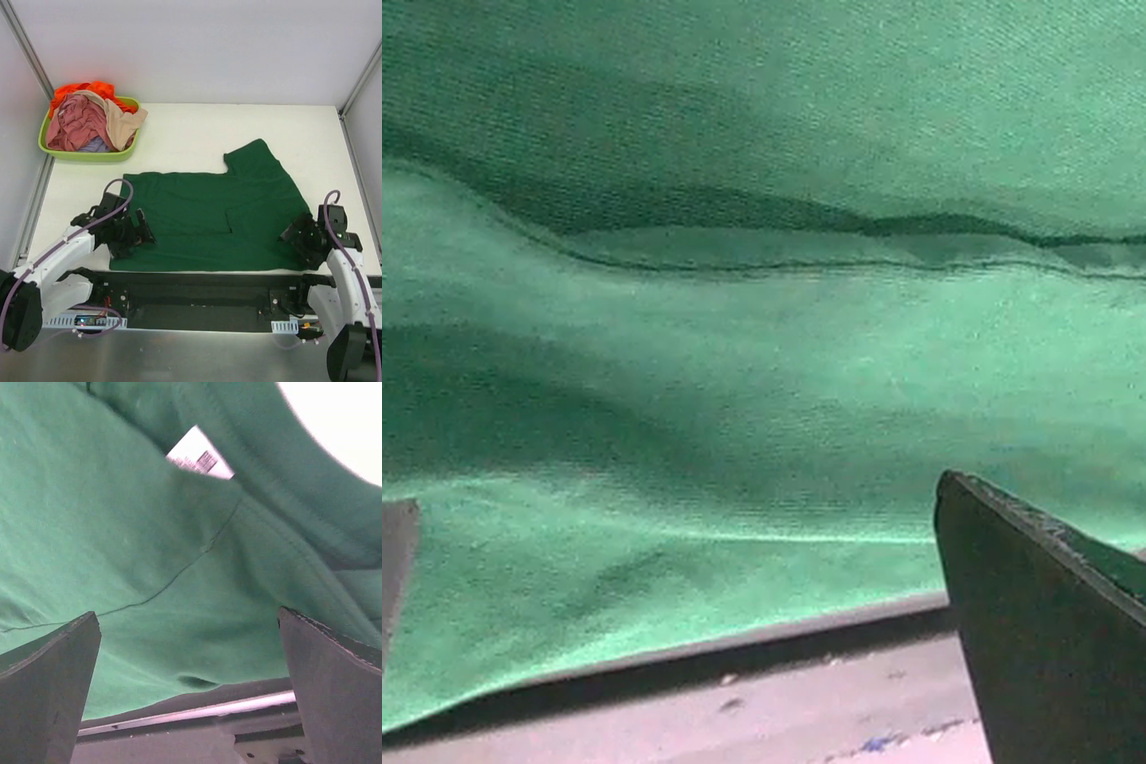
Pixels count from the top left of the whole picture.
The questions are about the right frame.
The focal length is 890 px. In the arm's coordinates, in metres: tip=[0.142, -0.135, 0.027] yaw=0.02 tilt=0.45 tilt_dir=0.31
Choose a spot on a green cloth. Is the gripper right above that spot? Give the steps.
Green cloth: at (675, 284)
Spot straight below the gripper: (661, 491)
Offset right in the image ≈ 0.005 m
Offset up in the image ≈ 0.039 m
Image right, in the arm's axes = (cos(yaw), sin(yaw)) = (cos(0.02), sin(0.02)) = (1.000, 0.020)
Image up, in the arm's axes = (-sin(yaw), cos(yaw)) = (-0.020, 1.000)
Move = offset right × image right + offset up × image up = 0.005 × (1.000, 0.020) + 0.039 × (-0.020, 1.000) = (0.004, 0.039) m
Target = tip + move = (0.142, -0.135) + (0.004, 0.039) = (0.146, -0.096) m
Length of the move = √(0.004² + 0.039²) = 0.039 m
Lined up (within 0.02 m)? 0.039 ≥ 0.02, so no
